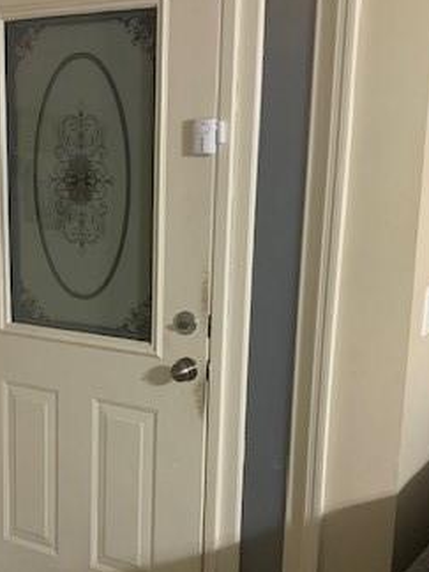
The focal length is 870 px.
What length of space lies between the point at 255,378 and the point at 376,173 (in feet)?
2.01

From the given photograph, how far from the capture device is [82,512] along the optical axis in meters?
2.61

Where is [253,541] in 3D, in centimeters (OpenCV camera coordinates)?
(11, 70, 237)

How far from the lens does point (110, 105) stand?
2.44 m

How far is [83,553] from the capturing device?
262 cm

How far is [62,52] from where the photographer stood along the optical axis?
249 cm

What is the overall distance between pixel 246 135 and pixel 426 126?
0.44 m

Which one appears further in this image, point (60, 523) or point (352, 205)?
point (60, 523)

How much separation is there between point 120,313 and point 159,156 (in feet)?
1.52

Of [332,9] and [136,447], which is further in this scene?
[136,447]

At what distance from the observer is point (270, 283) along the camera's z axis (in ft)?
7.42

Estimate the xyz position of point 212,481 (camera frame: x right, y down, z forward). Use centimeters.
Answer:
(0, 54, 237)

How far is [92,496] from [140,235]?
81 centimetres

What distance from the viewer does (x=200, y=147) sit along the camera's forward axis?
89.5 inches

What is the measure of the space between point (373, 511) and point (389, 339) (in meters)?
0.43

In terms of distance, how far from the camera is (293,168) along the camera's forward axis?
7.20 ft

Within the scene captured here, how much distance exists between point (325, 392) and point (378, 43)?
82 cm

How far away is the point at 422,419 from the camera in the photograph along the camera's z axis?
227 cm

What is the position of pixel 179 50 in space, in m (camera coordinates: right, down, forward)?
(-0.09, -0.60, 2.28)

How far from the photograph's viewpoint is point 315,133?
2.15 metres
